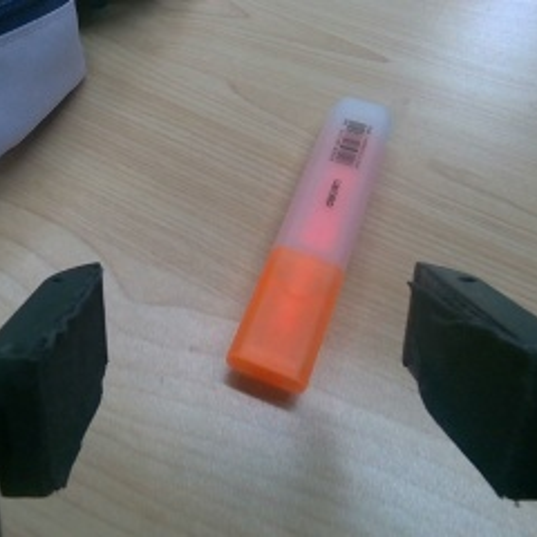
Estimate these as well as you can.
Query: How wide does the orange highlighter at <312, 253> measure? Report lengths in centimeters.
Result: About 2 cm.
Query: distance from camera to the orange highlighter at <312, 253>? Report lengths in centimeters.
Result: About 15 cm.
